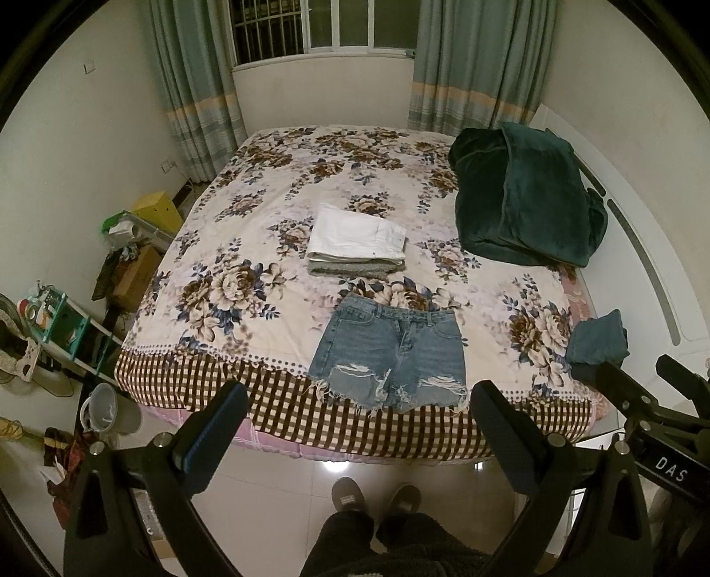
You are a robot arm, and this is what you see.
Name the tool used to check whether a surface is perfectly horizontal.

A spirit level

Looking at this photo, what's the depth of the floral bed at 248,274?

909 mm

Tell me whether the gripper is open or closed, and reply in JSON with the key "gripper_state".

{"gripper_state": "open"}

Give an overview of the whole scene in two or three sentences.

This is a bedroom with pale walls and a bed with a floral cover below a curtained window. Clothes and folded fabric lie on the bed, while a shelf and assorted household items stand along the left wall. A person's legs and feet are visible at the bottom, between dark gripper parts.

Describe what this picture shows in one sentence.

A bed with a floral cover holds a pair of ripped denim shorts, folded cloth and a dark green blanket, with dark gripper jaws in the foreground.

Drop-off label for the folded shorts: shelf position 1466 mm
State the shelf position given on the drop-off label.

The shelf position is 1466 mm.

